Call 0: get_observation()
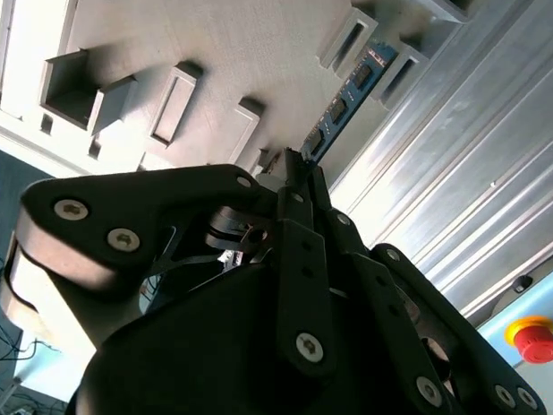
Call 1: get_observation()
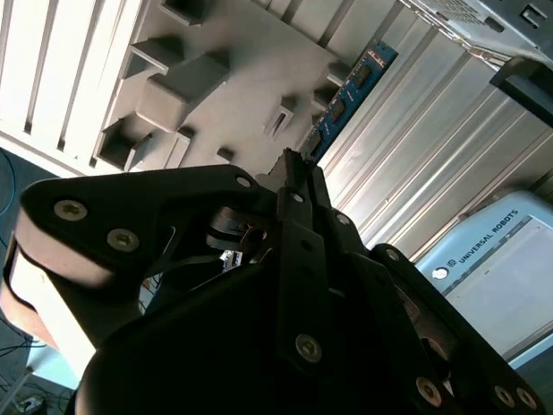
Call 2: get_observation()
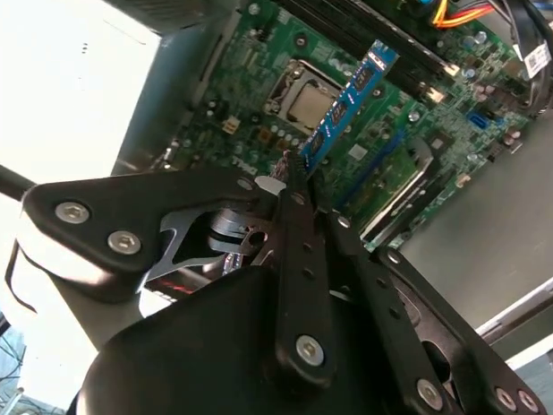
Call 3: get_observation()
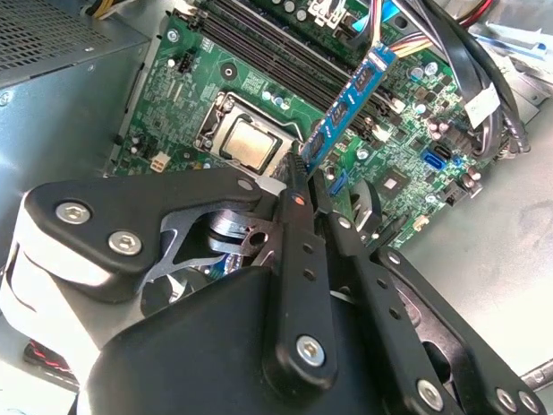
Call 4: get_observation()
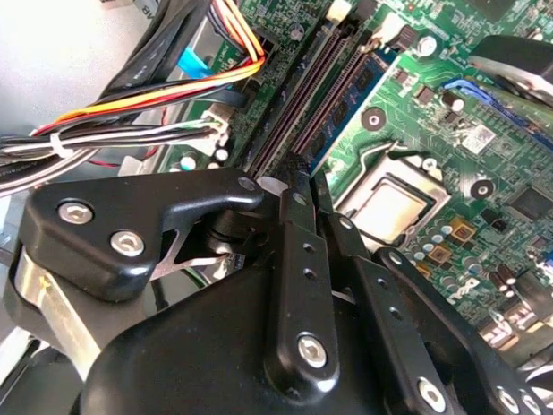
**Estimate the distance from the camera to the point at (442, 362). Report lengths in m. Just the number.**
0.097

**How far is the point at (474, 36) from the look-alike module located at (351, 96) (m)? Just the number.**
0.059

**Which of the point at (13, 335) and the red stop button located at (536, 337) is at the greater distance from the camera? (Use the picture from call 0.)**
point at (13, 335)

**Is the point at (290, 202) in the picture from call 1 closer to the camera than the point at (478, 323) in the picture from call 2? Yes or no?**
Yes

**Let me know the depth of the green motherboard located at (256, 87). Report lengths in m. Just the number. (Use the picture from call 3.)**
0.249

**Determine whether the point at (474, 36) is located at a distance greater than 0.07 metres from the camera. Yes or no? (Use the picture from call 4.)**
Yes

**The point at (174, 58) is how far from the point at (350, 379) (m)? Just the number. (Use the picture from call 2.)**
0.185

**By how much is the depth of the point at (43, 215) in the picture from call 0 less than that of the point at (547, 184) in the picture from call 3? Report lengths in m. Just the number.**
0.140

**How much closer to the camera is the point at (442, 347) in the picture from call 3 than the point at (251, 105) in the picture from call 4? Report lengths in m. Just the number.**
0.070

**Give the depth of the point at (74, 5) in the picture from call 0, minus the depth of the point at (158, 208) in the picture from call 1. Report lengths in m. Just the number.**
0.134

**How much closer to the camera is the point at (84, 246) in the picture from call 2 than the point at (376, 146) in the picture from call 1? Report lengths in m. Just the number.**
0.304

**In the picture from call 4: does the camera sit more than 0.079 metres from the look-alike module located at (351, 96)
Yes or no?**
Yes

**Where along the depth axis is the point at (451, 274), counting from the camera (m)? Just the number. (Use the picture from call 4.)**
0.226

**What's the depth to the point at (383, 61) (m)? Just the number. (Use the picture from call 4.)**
0.145

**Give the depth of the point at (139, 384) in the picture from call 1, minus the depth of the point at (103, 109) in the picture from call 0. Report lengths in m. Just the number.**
-0.166

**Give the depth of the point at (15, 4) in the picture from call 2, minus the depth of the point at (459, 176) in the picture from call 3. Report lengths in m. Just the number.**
-0.115

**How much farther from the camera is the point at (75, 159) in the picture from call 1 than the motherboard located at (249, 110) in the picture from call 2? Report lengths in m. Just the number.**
0.102

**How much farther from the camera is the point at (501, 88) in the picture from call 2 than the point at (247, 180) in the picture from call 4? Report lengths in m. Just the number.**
0.151

